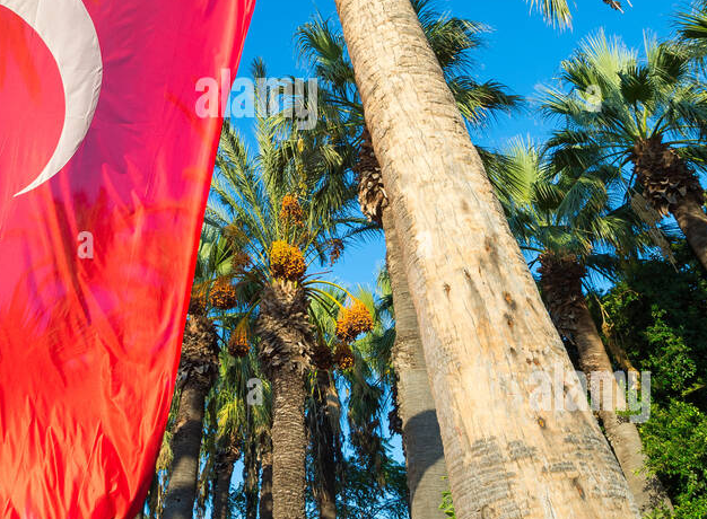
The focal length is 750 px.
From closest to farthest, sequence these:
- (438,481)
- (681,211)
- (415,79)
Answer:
(415,79) < (438,481) < (681,211)

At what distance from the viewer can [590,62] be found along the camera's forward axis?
1727cm

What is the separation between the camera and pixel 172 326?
4033 mm

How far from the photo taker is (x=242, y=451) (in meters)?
27.4

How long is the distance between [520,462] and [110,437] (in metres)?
1.95

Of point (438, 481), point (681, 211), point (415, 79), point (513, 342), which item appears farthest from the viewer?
point (681, 211)

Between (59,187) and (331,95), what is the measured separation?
11.4m

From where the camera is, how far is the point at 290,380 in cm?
1465

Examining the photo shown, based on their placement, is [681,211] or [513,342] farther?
[681,211]

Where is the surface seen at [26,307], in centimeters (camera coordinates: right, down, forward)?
(-172, 26, 381)

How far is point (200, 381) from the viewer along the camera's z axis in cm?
1664

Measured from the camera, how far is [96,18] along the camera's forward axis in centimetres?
435

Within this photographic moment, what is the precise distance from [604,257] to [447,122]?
16.3 metres

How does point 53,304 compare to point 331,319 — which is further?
point 331,319

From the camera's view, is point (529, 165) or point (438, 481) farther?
point (529, 165)

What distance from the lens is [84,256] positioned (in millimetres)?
4031

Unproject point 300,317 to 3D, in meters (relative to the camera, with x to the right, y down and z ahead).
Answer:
(-1.08, 1.12, 15.01)

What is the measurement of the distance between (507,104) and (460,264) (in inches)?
511

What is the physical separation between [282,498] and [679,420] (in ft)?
27.4

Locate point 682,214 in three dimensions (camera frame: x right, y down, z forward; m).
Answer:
(6.65, -1.00, 16.33)

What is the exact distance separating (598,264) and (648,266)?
1.53 m

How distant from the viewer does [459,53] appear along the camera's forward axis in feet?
49.5

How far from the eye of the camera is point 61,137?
417 cm
